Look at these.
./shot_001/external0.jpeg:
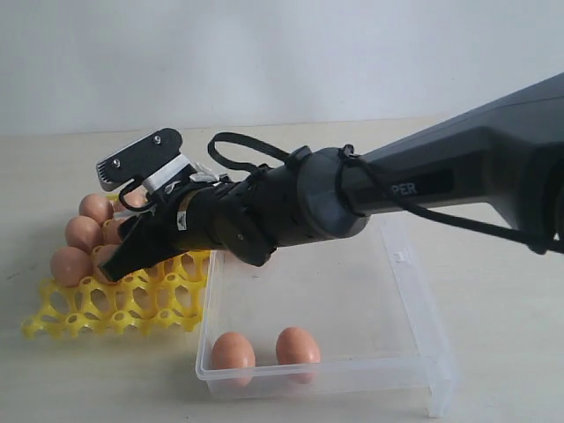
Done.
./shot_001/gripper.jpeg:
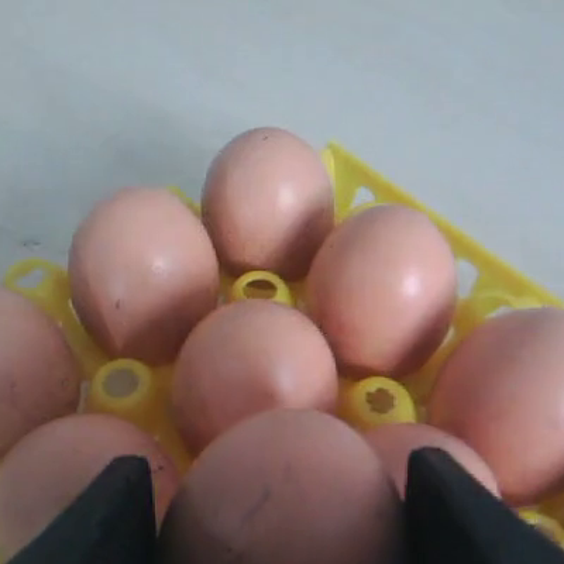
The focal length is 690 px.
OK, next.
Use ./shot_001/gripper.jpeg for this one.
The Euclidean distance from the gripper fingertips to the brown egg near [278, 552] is two centimetres.
